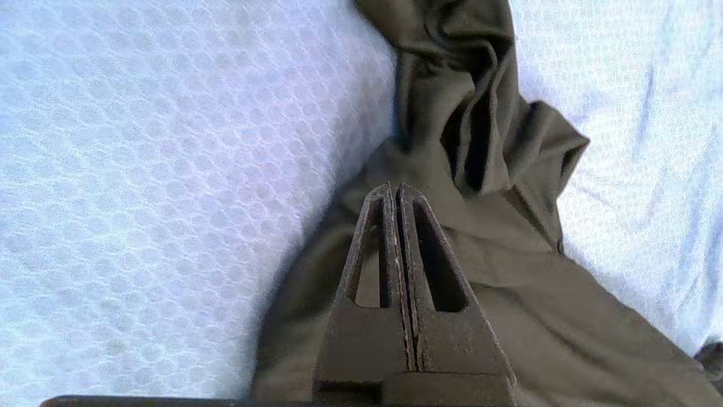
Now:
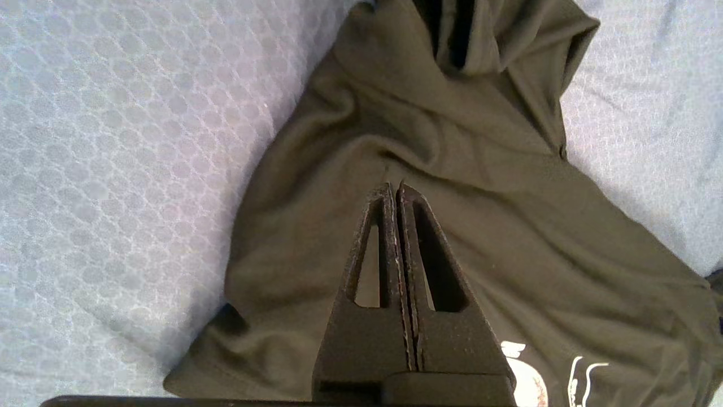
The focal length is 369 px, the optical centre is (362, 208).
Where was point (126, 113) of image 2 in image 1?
[172, 227]
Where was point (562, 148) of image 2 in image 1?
[560, 242]
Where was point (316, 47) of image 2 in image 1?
[345, 164]
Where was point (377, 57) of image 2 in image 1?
[400, 175]
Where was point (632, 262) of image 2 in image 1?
[628, 344]
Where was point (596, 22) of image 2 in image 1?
[586, 140]
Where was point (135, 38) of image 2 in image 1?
[187, 162]
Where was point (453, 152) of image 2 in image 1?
[465, 253]
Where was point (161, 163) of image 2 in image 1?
[199, 272]
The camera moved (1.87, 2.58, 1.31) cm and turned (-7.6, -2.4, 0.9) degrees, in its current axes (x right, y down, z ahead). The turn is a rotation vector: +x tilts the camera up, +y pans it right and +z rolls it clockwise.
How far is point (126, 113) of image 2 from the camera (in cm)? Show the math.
Same point in image 1: (172, 227)
Lens distortion: small
Without the rotation = (172, 227) rotated by (7.6, 2.4, -0.9) degrees = (191, 181)
Parallax in y = 181 - 113 = 68 px
Pixels from centre = 181 - 208 = -27 px
Depth = (focal length * move down - pixels from centre * move ahead) / parallax = (369 * 2.58 - (-27) * 1.31) / 68 = (952.02 - (-35.37)) / 68 = 987.39 / 68 = 14.5 cm
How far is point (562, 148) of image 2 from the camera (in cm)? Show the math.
Same point in image 1: (560, 242)
Lens distortion: small
Without the rotation = (560, 242) rotated by (7.6, 2.4, -0.9) degrees = (580, 190)
Parallax in y = 190 - 148 = 42 px
Pixels from centre = 190 - 208 = -18 px
Depth = (focal length * move down - pixels from centre * move ahead) / parallax = (369 * 2.58 - (-18) * 1.31) / 42 = (952.02 - (-23.58)) / 42 = 975.6 / 42 = 23.2 cm
